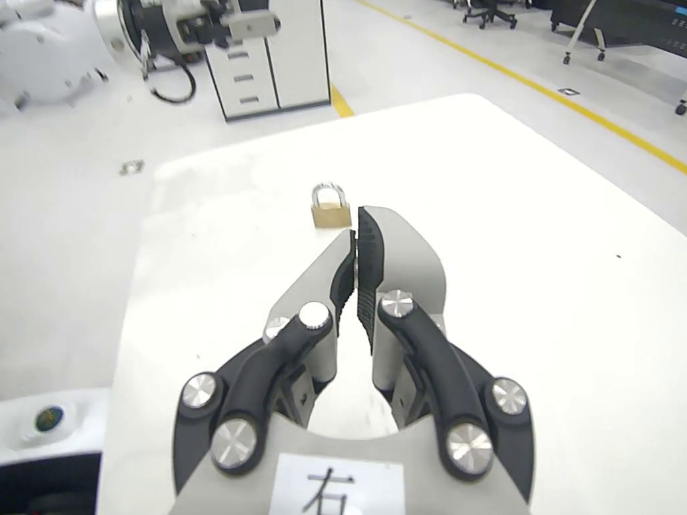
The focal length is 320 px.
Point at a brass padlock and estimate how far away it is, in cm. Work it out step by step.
Pixel: (328, 214)
Opposite edges: (312, 206), (347, 204)
Apparent size = sqrt((347 - 312)^2 + (206 - 204)^2) = 35 px
True size ≈ 4.1 cm
Depth = focal length * true size / apparent size = 320 * 4.1 / 35 = 37.5 cm
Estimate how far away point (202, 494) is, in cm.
5.1
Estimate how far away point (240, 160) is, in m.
0.51
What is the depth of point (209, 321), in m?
0.30
